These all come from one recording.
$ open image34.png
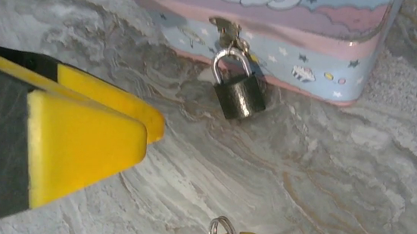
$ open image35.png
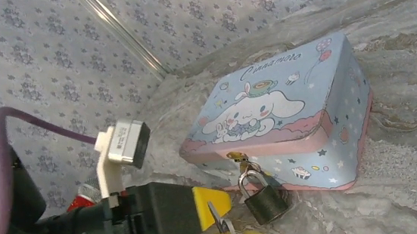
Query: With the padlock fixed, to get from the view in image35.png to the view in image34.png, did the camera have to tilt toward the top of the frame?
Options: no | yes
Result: no
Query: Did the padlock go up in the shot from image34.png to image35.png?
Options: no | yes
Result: no
